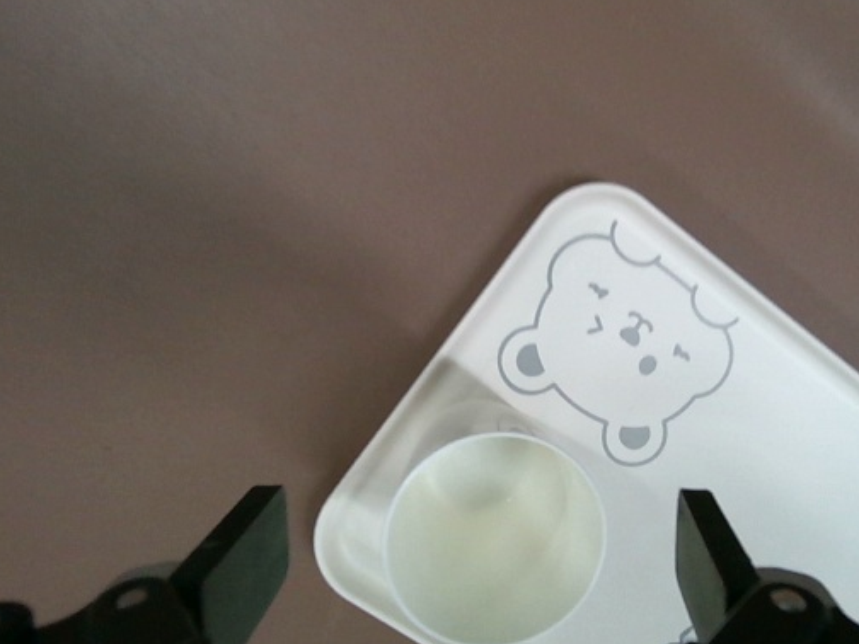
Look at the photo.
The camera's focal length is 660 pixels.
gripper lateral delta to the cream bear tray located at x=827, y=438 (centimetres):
right by 16
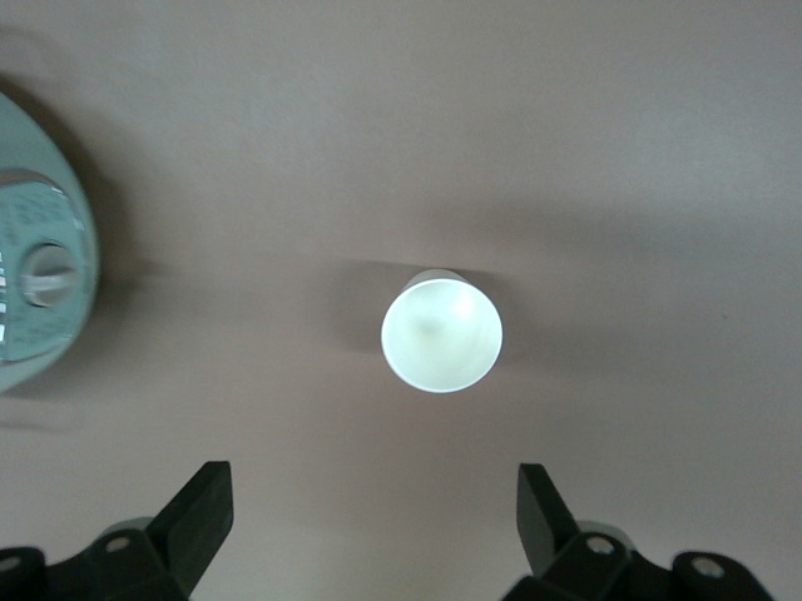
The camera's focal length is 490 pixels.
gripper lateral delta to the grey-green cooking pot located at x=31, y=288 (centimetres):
left by 22
